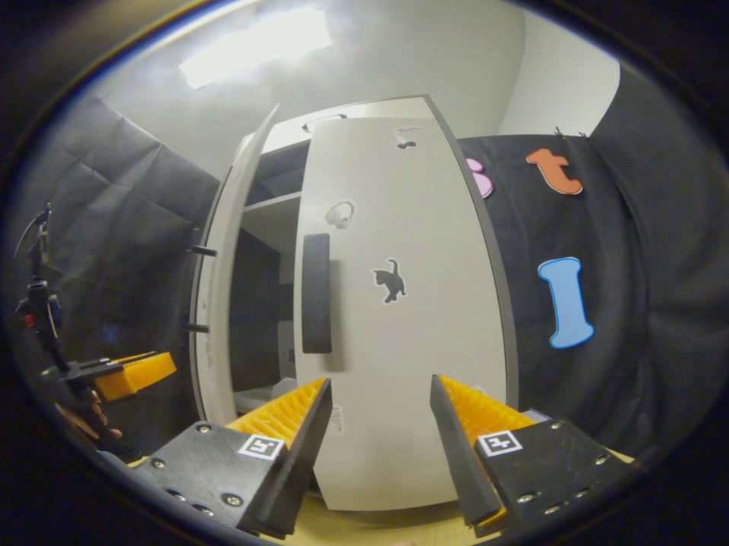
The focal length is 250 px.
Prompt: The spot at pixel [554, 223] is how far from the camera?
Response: Approximately 59.2cm.

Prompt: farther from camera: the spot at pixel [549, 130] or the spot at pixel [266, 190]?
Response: I'd go with the spot at pixel [549, 130].

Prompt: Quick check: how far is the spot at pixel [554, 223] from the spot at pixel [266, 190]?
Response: They're about 89.8cm apart.

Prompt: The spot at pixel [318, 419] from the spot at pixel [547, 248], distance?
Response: Around 77.9cm.

